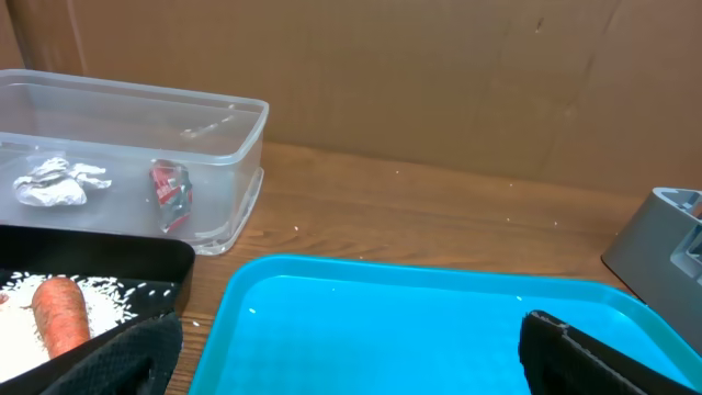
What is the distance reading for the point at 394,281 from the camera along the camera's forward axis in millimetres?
346

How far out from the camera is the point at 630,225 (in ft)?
1.355

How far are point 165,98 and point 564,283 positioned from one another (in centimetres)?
50.2

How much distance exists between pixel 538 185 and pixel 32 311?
2.209 ft

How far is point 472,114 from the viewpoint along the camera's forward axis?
0.580 m

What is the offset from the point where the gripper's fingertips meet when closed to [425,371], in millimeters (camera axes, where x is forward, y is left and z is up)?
(175, -57, -98)

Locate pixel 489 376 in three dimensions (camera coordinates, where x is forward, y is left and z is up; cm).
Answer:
(27.4, -10.7, -13.8)

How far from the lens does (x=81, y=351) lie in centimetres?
6.6

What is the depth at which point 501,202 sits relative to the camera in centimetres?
54.3

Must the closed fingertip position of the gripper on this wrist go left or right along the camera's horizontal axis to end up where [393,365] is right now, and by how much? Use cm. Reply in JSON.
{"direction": "right", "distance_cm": 3.3}

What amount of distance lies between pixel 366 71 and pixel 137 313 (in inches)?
17.34

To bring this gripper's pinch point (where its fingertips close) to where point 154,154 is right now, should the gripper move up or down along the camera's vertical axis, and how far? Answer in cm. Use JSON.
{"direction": "up", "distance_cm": 7.2}

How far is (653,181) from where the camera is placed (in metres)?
0.634

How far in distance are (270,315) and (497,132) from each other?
0.480 meters

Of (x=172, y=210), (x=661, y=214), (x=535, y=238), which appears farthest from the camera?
(x=535, y=238)

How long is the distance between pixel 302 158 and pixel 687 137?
64.4cm

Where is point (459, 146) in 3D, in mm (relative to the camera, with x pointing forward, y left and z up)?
(608, -183, 89)

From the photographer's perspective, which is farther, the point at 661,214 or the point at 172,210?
the point at 661,214

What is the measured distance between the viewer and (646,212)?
39.5 centimetres

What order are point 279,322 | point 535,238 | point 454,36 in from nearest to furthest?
point 279,322 → point 535,238 → point 454,36

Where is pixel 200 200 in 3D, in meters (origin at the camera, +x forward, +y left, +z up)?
(0.322, 0.137, -0.001)

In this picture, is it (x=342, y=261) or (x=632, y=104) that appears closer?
(x=342, y=261)

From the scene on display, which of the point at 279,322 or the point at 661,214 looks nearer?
the point at 279,322

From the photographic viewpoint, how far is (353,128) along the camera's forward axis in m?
0.599

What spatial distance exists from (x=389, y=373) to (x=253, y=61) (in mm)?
478

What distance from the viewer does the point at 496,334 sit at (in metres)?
0.312

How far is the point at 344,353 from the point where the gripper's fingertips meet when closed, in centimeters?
19.7
